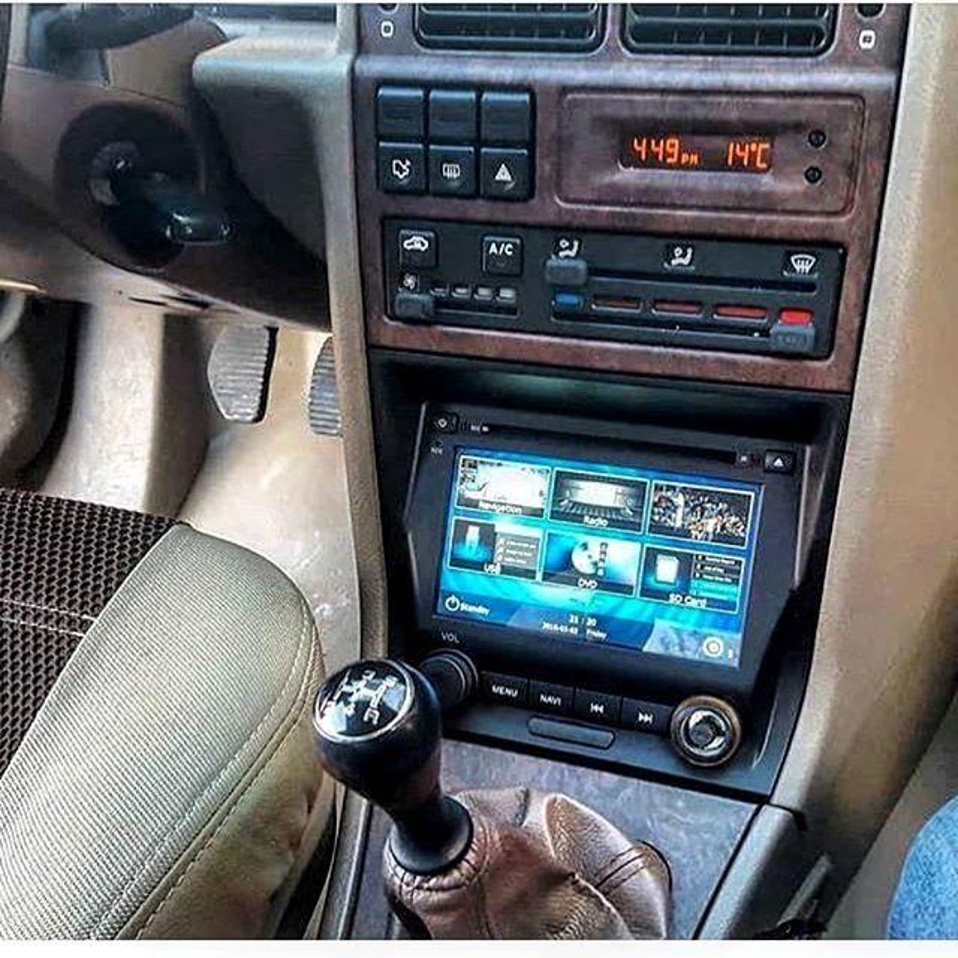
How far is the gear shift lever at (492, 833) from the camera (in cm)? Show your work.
Edges: (357, 660), (631, 939)
Physical size ≈ 21.2 cm
Apparent size = √((631 - 357)² + (939 - 660)²) = 391 px
Focal length ≈ 1460 px
Depth = focal length · physical size / apparent size = 1460 · 21.2 / 391 = 79.2 cm
